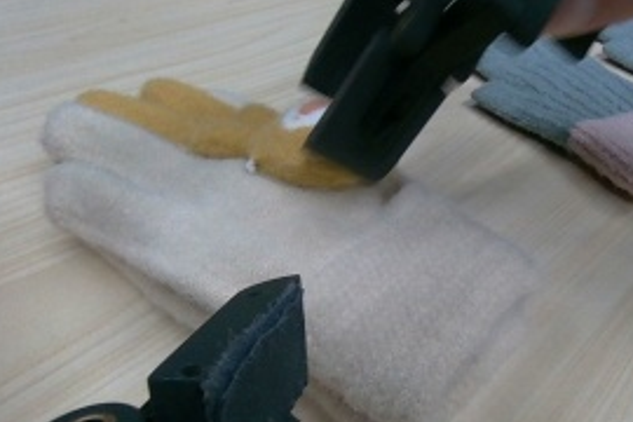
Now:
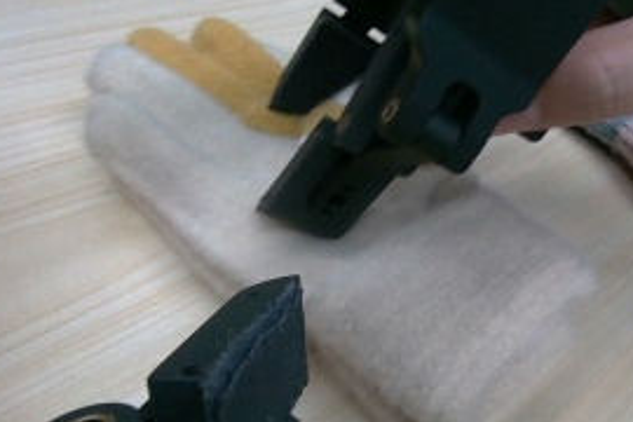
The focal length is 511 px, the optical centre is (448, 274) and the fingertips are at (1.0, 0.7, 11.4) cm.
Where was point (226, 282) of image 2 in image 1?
[200, 313]
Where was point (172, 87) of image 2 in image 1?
[120, 134]
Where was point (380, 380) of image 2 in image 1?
[344, 389]
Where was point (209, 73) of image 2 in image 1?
[155, 117]
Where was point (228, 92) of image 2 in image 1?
[173, 129]
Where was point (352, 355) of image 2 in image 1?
[315, 366]
